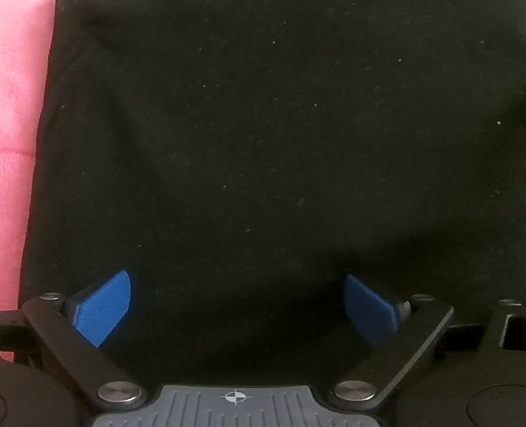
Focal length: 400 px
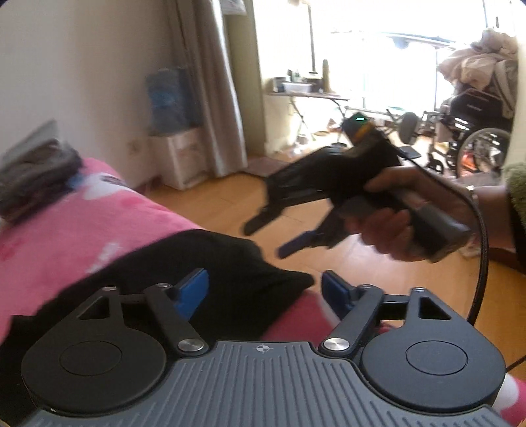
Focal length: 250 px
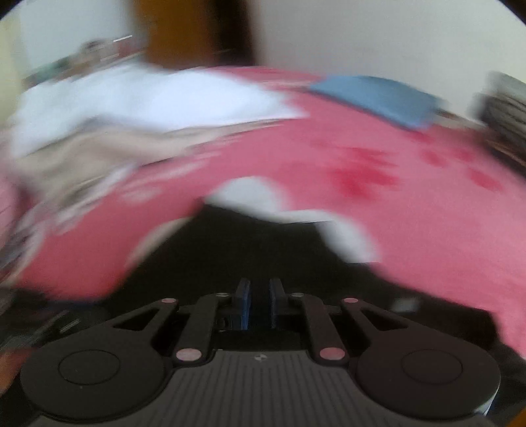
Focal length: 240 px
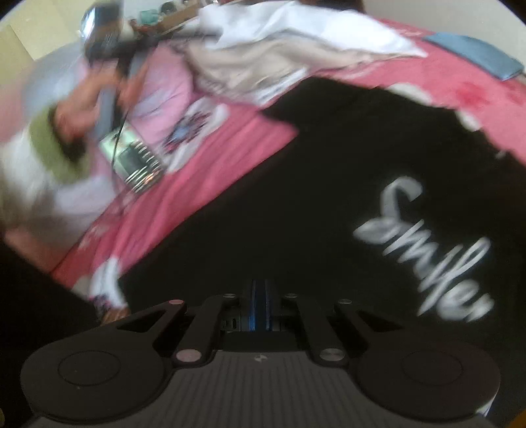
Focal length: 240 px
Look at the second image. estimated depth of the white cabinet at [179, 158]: 54 inches
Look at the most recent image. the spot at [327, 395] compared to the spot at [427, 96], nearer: the spot at [327, 395]
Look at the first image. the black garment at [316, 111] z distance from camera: 7 inches
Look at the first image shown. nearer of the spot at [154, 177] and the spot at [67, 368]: the spot at [67, 368]
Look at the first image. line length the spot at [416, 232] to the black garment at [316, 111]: 3 inches
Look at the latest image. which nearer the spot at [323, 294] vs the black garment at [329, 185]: the spot at [323, 294]
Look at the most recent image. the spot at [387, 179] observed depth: 9 inches
